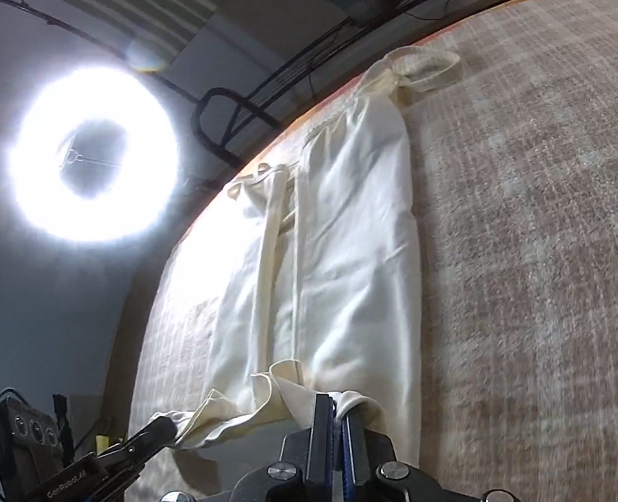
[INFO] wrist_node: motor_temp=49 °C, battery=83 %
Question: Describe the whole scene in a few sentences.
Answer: A cream-coloured cloth item with straps is spread out on a brownish plaid fabric surface. Black gripper jaws hold its near edge, and another black gripper reaches in from the lower left. A bright ring light shines at the upper left against a dim room.

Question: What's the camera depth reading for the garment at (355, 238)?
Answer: About 8.1 inches

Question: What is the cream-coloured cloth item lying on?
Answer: A brownish plaid fabric surface

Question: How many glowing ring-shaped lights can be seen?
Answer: One

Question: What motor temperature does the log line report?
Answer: The log line reports a motor temperature of 49 °C.

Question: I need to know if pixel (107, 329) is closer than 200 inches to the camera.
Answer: Yes

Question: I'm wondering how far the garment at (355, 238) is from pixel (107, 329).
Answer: About 99.4 inches

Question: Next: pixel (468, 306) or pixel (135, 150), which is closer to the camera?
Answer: Pixel (468, 306)

